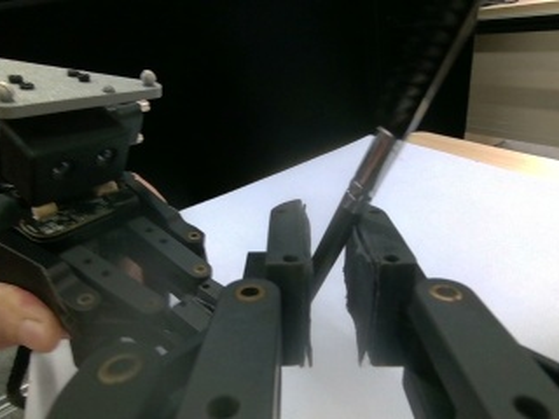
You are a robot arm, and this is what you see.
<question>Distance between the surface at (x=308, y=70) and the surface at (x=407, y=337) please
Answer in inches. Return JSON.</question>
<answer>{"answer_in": 46.3}</answer>
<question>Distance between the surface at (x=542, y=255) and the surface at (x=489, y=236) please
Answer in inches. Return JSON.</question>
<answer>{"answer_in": 1.7}</answer>
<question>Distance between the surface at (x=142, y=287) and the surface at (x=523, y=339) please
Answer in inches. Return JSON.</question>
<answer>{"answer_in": 9.0}</answer>
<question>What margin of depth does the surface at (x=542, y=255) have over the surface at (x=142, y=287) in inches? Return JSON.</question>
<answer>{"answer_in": 5.9}</answer>
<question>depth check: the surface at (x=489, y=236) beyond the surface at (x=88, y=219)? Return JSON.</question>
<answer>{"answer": true}</answer>
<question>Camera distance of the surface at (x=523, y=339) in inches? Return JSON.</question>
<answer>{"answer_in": 9.1}</answer>
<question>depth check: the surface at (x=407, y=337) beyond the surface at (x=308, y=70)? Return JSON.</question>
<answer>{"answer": false}</answer>
